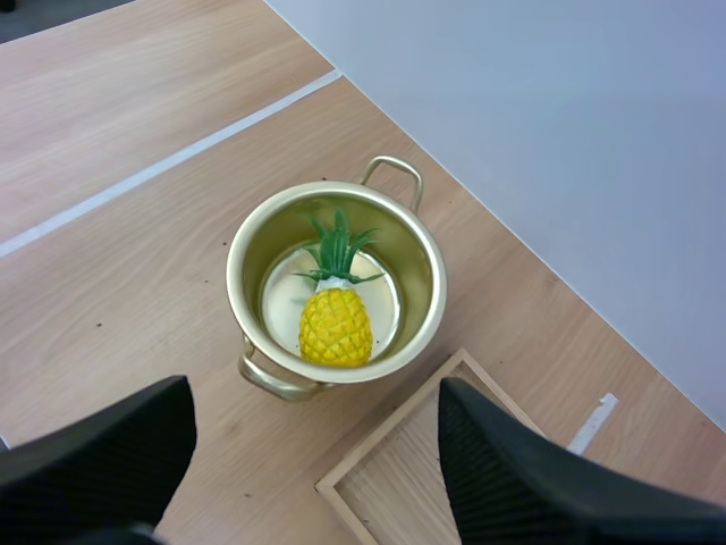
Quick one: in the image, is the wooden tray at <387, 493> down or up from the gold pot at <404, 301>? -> down
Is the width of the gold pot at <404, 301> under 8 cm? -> Nope.
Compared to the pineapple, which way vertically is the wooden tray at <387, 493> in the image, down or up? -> down
